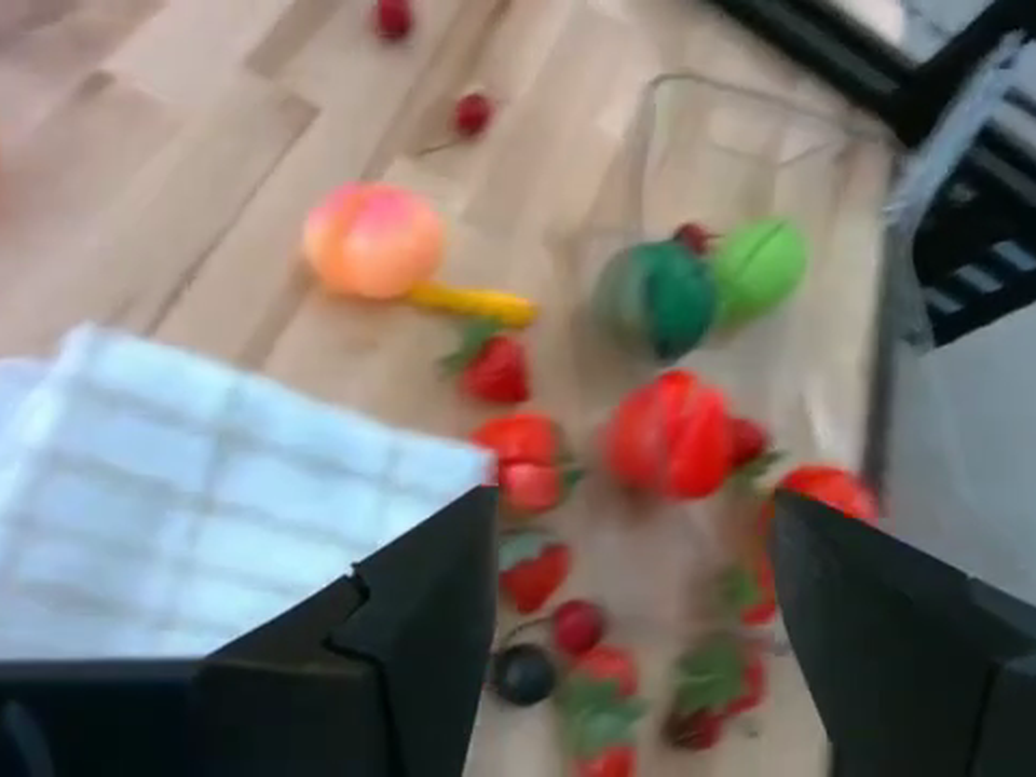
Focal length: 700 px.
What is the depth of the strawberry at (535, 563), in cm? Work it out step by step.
Actual size ≈ 3.4 cm
Edges: (535, 529), (535, 609)
Size in the image = 609 − 529 = 80 px
Depth = focal length × actual size ÷ size in the image = 700 × 3.4 ÷ 80 = 29.8 cm
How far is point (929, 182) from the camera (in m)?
0.520
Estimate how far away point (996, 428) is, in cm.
198.1
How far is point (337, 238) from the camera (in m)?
0.300
